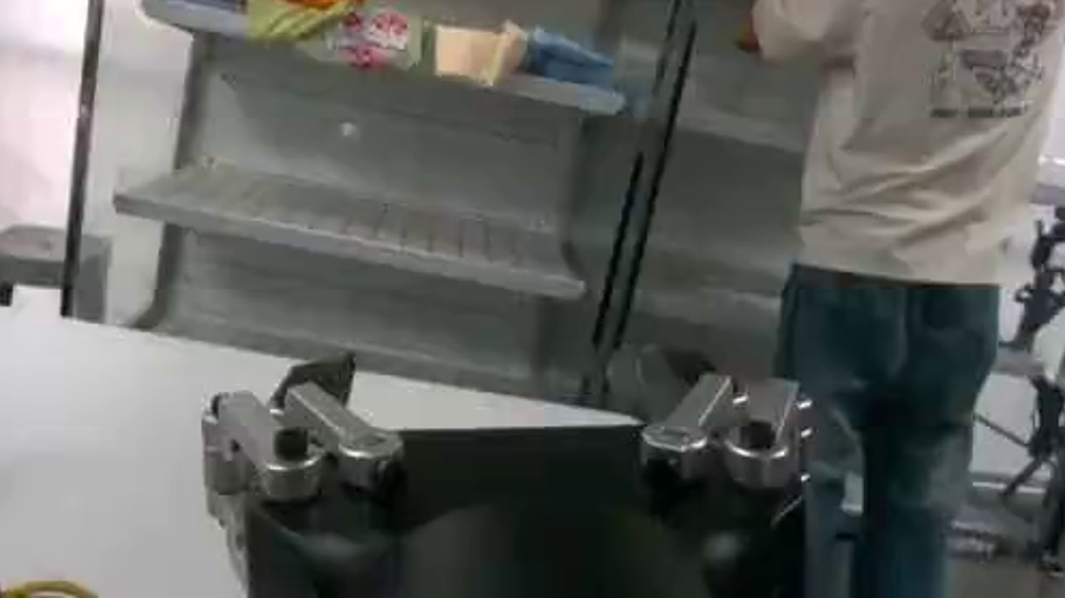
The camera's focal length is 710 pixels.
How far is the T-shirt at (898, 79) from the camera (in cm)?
113.4
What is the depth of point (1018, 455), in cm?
199.8
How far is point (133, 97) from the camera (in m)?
1.34
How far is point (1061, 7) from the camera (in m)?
1.07
